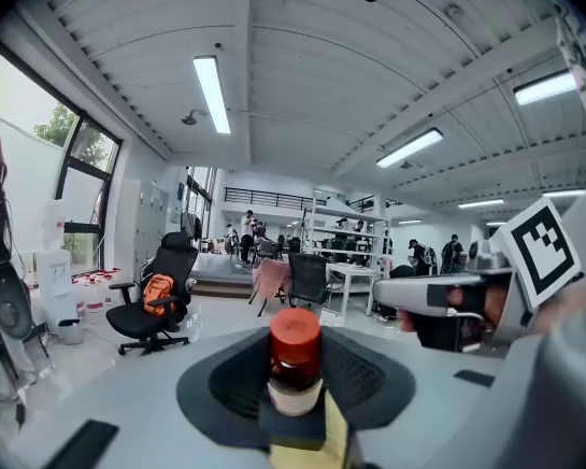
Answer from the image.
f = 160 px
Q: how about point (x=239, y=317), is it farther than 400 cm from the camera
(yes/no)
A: no
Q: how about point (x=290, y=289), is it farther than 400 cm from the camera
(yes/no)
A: no
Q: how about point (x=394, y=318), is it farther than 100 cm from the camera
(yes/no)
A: yes
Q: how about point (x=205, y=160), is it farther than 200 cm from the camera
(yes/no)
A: yes
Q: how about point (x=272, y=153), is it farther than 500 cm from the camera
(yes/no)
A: no
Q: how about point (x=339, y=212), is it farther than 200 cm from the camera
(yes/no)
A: yes
